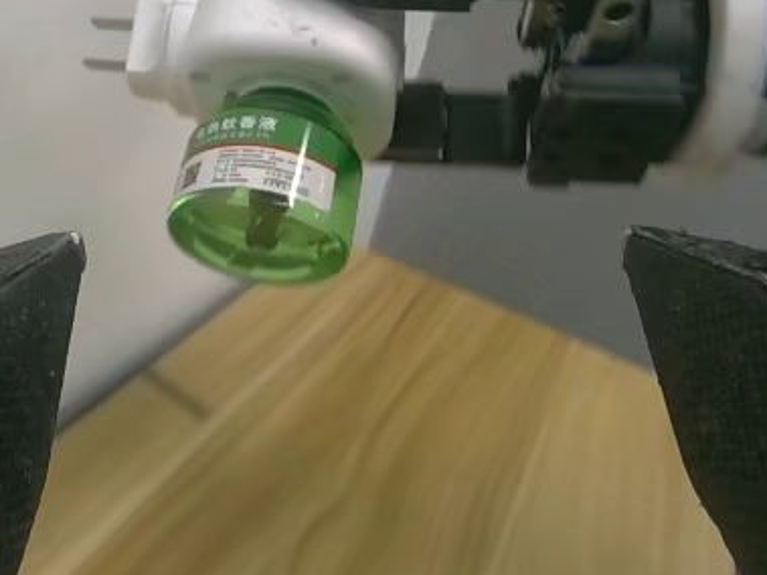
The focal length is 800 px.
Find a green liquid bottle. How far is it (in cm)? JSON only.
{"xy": [266, 191], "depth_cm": 15.5}
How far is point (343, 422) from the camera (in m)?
0.423
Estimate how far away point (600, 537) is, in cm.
38.2
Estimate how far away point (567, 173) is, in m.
0.195
